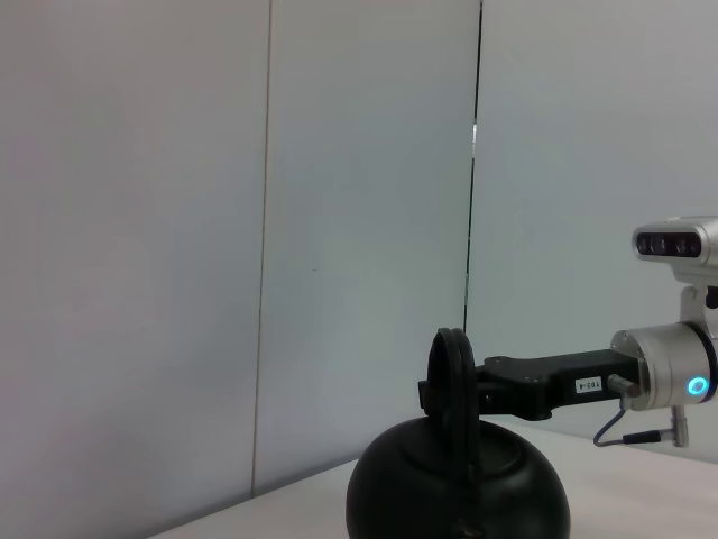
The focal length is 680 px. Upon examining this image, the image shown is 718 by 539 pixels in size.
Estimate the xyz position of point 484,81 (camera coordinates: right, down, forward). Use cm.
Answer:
(18.4, -26.5, 95.2)

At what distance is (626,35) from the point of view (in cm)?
84.4

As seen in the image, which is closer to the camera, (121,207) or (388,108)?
(121,207)

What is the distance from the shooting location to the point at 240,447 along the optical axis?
629 millimetres

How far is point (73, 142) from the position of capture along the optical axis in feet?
1.567

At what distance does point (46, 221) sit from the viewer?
18.36 inches

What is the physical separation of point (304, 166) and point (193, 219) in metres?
0.148

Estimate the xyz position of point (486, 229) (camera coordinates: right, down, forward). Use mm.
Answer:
(188, -59, 954)

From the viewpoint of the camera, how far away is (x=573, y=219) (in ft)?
2.907

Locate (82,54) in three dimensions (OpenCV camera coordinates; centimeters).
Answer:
(-18.6, -15.1, 47.8)

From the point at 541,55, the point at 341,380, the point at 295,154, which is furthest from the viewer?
the point at 541,55

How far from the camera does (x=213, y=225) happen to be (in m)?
0.583

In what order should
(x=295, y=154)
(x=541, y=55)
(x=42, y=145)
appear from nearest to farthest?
(x=42, y=145)
(x=295, y=154)
(x=541, y=55)

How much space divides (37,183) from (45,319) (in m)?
0.092

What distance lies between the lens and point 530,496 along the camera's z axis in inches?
15.34

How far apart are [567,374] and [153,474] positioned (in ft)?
1.087

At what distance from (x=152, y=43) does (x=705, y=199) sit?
0.635 metres

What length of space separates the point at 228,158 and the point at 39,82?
171 millimetres

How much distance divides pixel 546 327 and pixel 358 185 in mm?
345

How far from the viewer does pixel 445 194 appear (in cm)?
90.4

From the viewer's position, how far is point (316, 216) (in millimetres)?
693

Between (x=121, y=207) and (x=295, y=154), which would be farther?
(x=295, y=154)
